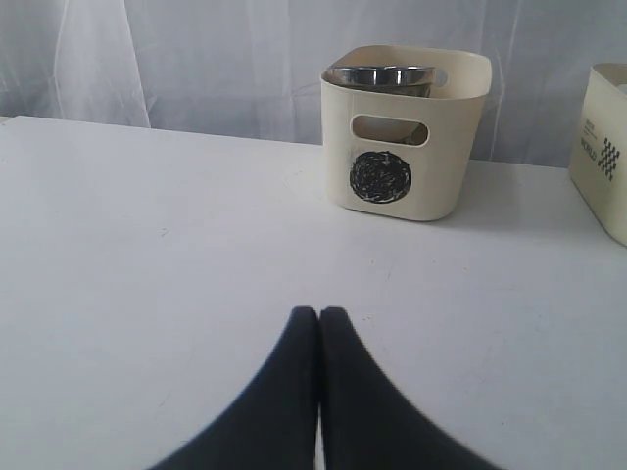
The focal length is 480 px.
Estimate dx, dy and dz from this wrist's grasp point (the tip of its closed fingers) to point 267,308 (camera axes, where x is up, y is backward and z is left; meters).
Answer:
(-0.054, -0.315, 0.041)

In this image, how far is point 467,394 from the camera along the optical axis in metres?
0.36

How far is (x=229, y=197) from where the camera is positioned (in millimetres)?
640

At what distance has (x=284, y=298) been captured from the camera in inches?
17.76

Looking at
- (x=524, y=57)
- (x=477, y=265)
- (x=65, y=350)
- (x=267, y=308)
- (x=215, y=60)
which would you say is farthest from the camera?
(x=215, y=60)

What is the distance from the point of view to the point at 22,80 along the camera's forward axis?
3.177 ft

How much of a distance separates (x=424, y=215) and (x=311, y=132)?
35.0cm

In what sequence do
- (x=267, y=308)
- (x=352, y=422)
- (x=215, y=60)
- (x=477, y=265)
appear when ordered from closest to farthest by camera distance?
(x=352, y=422)
(x=267, y=308)
(x=477, y=265)
(x=215, y=60)

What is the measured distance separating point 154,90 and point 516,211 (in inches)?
26.04

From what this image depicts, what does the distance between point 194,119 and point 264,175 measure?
0.29 m

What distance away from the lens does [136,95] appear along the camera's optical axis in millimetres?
918

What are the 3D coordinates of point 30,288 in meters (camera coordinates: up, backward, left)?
(-0.070, -0.454, 0.262)

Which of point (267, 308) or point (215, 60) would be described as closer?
point (267, 308)

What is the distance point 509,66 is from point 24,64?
89.3 centimetres

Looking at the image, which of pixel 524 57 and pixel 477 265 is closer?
pixel 477 265

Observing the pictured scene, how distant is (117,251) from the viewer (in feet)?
1.69

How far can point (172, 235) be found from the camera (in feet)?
1.80

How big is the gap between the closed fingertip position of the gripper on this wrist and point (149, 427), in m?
0.26

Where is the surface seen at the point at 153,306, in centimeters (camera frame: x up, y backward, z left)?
(-8.4, -43.5, 14.2)

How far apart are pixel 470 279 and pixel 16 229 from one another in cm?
49.9

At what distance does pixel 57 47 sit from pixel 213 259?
65.8cm

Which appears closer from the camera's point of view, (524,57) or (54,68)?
(524,57)

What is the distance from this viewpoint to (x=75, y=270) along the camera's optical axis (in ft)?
1.58

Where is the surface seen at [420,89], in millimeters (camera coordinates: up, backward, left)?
(173, -675, -152)

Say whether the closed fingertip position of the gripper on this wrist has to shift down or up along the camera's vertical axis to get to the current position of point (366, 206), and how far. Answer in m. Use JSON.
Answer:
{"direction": "up", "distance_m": 0.041}

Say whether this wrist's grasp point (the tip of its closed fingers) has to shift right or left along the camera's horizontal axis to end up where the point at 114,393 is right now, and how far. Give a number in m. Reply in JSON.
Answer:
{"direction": "left", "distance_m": 0.142}

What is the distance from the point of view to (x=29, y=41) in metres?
0.93
